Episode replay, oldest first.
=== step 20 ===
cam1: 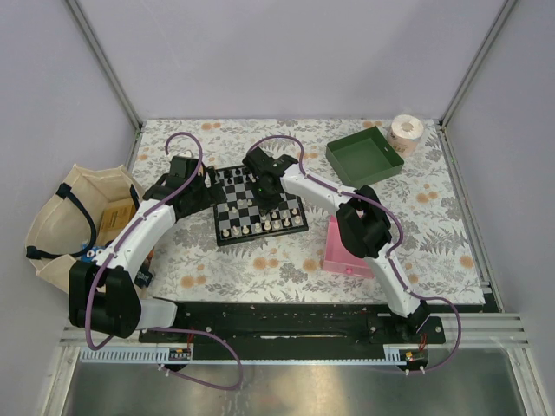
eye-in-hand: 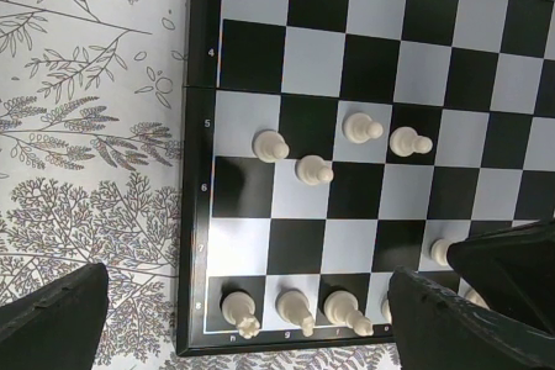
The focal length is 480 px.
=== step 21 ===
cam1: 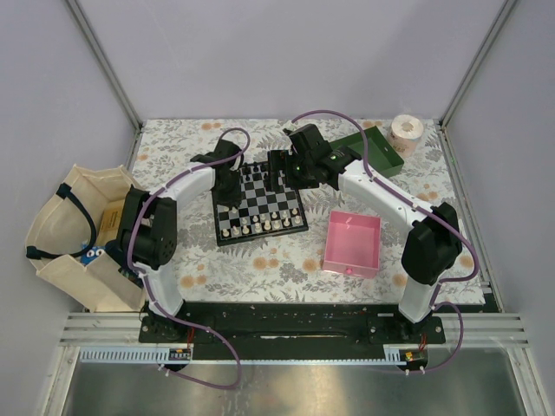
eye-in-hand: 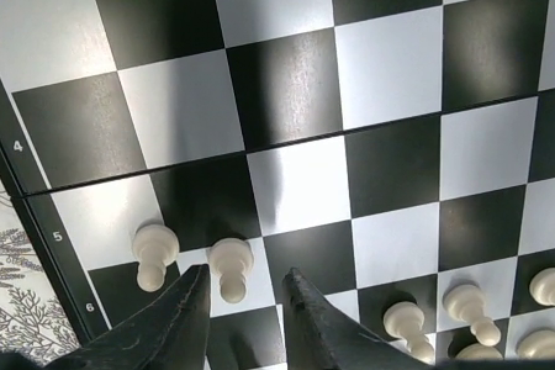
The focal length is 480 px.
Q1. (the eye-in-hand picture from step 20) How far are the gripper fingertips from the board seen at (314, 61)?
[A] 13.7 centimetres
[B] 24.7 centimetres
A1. [A]

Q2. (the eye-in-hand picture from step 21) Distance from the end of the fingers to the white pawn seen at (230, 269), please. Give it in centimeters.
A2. 1.2 centimetres.

